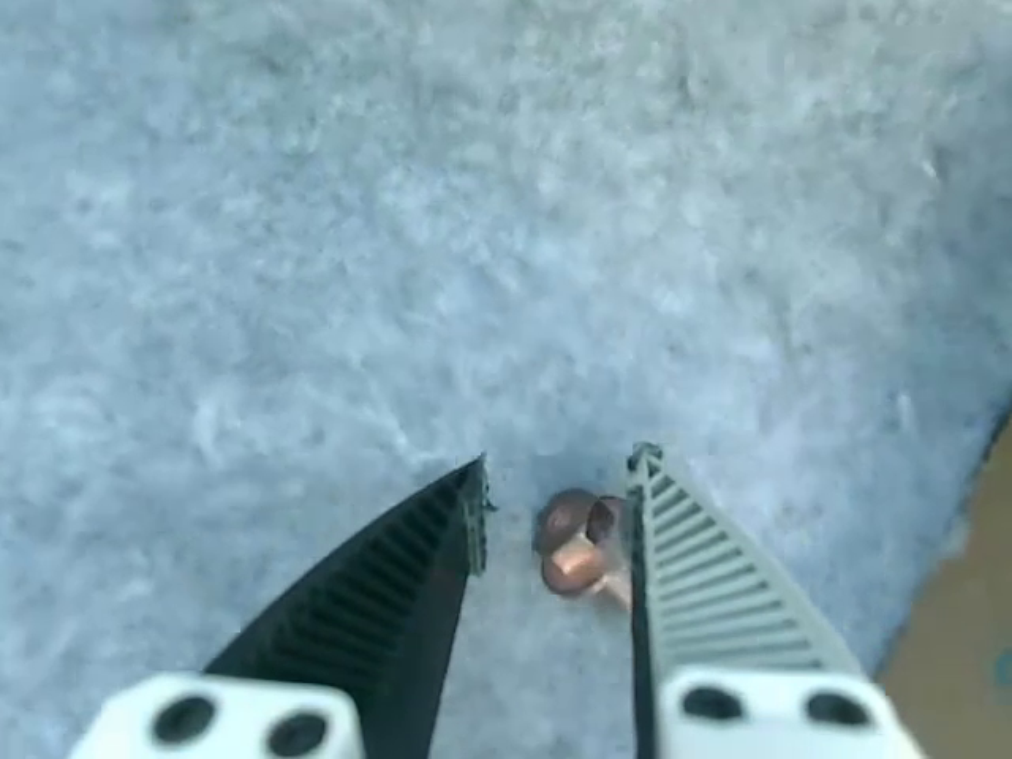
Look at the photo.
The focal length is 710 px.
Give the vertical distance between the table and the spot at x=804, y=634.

5.4 cm.

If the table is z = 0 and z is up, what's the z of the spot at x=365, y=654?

4.3 cm.

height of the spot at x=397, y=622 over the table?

3.7 cm.

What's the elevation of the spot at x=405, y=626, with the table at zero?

3.8 cm.

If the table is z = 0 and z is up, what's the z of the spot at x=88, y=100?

0.0 cm.

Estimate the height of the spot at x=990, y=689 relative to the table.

2.4 cm.

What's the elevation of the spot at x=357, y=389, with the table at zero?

0.0 cm.

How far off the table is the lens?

12.1 cm.

